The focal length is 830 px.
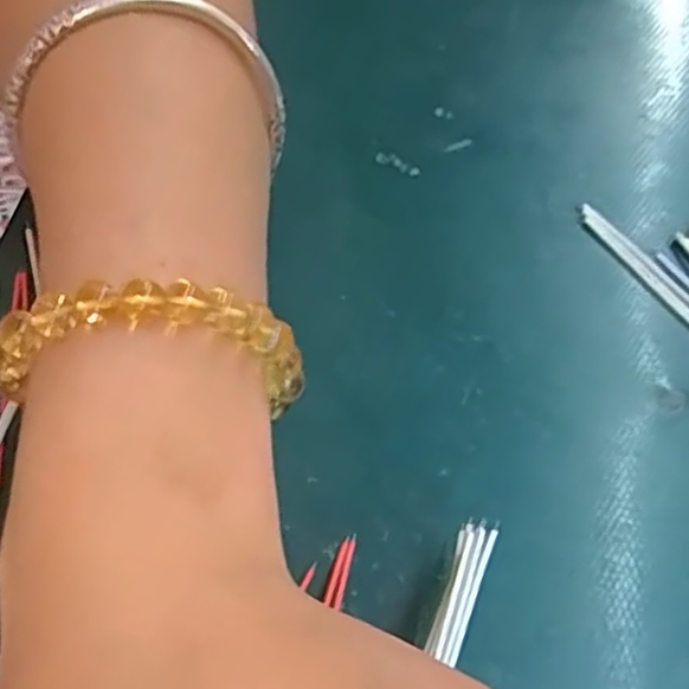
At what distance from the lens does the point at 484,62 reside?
27.2cm

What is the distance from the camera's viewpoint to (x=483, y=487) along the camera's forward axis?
0.634ft

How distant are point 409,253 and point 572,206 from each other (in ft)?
0.151

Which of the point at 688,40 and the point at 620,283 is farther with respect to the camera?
the point at 688,40

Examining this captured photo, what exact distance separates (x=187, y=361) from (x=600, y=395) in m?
0.107

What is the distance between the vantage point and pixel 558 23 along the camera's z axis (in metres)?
0.280

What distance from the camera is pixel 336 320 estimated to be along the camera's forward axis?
0.217 meters

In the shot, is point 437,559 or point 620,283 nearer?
point 437,559

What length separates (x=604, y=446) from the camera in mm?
198

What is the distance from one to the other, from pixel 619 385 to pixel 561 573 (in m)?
0.050

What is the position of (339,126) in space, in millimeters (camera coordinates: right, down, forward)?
(-3, -60, 249)

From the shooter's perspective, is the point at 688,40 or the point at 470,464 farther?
the point at 688,40

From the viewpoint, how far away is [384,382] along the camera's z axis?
0.208 metres

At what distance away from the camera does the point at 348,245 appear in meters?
0.231

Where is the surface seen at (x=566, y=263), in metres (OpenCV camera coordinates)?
(0.057, -0.019, 0.230)

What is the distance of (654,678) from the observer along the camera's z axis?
0.171m

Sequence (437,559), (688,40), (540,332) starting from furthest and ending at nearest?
(688,40)
(540,332)
(437,559)

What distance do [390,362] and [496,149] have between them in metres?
0.078

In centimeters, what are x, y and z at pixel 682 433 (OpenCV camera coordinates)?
(7.8, 2.2, 20.1)

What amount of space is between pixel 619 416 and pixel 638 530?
29 mm

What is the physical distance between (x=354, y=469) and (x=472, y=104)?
12.4cm

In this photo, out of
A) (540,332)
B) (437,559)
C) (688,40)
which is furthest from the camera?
(688,40)

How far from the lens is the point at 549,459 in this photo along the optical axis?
197mm
